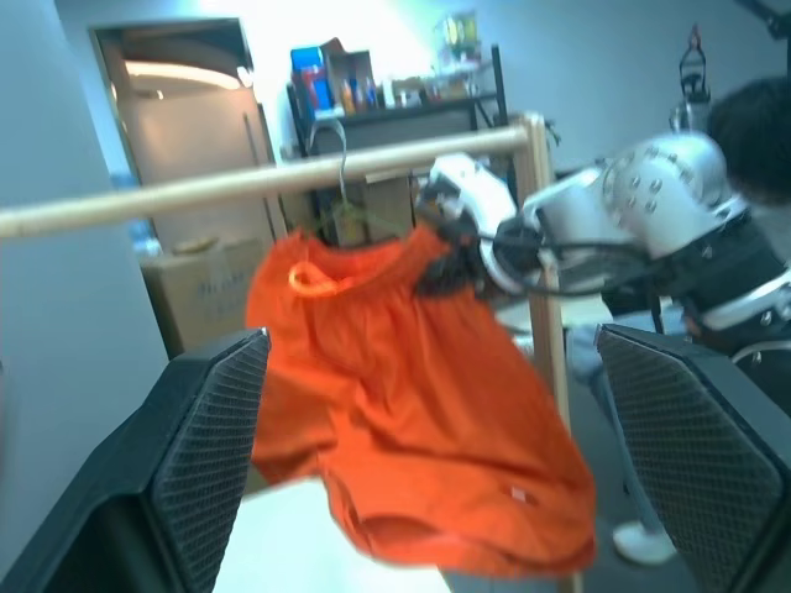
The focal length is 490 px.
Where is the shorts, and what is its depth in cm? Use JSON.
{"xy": [415, 407], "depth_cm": 45.7}
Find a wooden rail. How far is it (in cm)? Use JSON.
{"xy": [249, 185], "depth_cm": 47.3}
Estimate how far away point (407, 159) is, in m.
0.474
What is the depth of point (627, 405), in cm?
9.4
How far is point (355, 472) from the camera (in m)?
0.432
